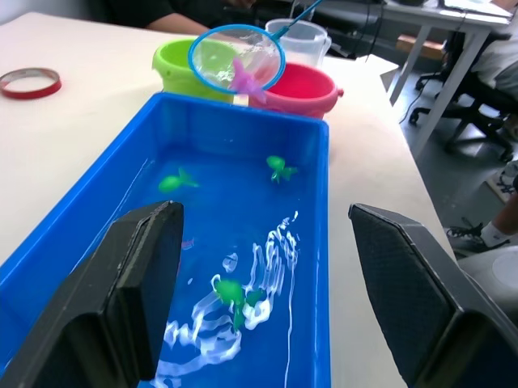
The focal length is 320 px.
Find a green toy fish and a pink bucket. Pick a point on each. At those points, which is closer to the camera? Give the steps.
Green toy fish: at (276, 162), depth ≈ 35.4 cm
Pink bucket: at (304, 92), depth ≈ 42.7 cm
Comparison: 35.4 < 42.7
Closer: green toy fish
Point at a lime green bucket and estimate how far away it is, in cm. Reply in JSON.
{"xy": [182, 85], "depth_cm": 34.0}
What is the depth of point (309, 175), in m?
0.334
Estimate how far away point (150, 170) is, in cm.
33.2
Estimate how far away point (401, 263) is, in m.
0.069
